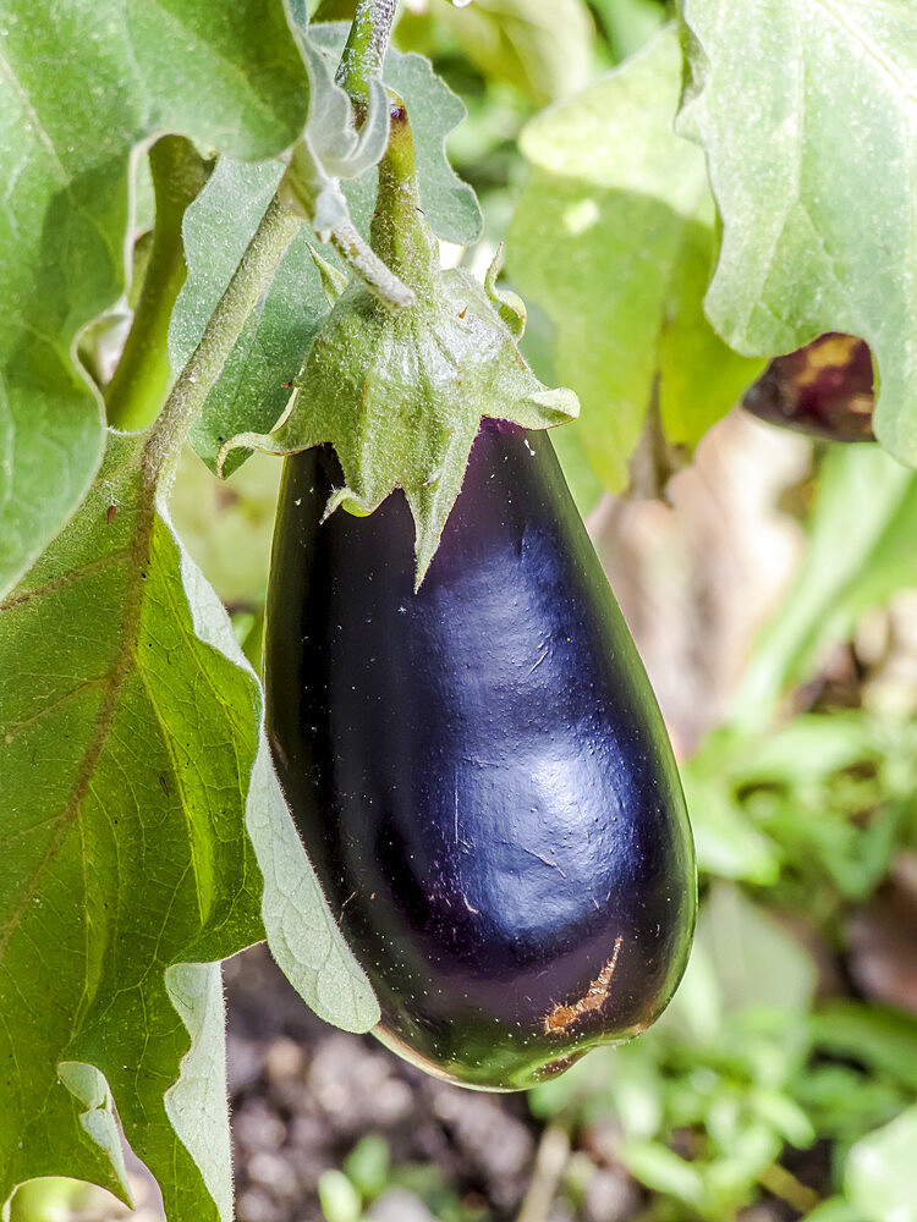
I'm curious how wide the plant stem at 217,342 is. Answer in a sentence. From the image, the width of the plant stem at 217,342 is estimated at 0.7cm.
I'm curious how wide the eggplant at 476,768 is. Answer in a sentence. From the image, the width of the eggplant at 476,768 is estimated at 8.8cm.
In the real world which is larger: the eggplant at 476,768 or the green calyx? Answer in a sentence. In actual size, the bigger of the green calyx and the eggplant at 476,768 is the eggplant.
